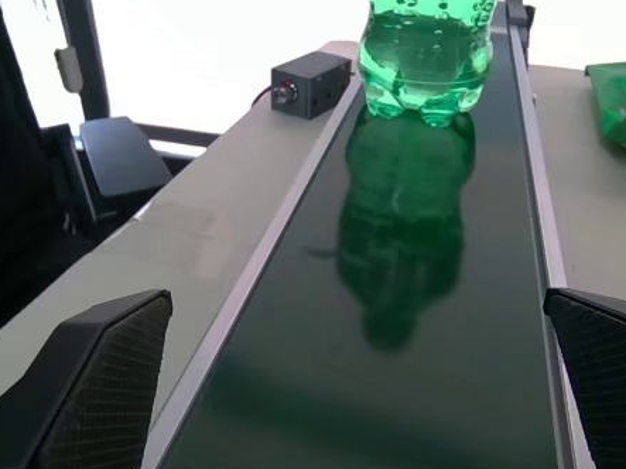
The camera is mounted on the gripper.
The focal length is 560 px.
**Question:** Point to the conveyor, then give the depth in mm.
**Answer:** [407, 379], 124 millimetres

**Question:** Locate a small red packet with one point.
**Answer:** This photo doesn't show any small red packet.

